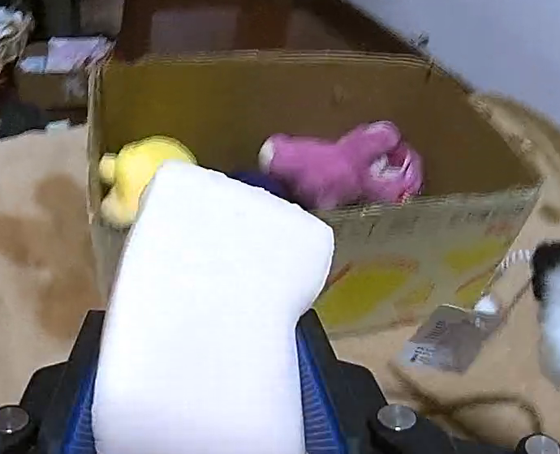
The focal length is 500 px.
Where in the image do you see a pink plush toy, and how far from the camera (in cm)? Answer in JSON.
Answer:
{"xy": [343, 173], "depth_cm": 32.4}

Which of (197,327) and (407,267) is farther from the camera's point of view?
(407,267)

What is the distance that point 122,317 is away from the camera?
0.096 meters

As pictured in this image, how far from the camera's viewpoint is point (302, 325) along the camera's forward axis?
0.111 metres

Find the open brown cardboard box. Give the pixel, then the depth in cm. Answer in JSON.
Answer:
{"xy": [437, 234], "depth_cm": 24.8}

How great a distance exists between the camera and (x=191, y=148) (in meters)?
0.335

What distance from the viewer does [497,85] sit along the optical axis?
1.394m

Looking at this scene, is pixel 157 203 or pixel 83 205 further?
pixel 83 205

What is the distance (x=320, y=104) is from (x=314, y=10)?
1908 mm

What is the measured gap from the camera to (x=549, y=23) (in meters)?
1.163

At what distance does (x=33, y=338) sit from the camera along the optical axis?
0.256 meters

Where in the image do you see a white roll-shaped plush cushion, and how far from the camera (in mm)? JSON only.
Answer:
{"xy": [209, 331], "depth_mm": 99}

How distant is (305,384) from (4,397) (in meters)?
0.203

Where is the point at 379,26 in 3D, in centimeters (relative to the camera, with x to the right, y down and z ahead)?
(39.3, -74.2, 175.6)

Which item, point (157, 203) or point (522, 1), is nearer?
point (157, 203)

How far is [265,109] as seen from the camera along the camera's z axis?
332 millimetres

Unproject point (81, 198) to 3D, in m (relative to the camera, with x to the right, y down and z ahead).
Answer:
(-0.142, -0.020, 0.339)

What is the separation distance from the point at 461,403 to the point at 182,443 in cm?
23.8

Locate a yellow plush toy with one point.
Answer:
(140, 173)

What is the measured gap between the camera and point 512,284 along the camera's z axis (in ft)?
1.148

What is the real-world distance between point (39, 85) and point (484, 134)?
106.9 centimetres
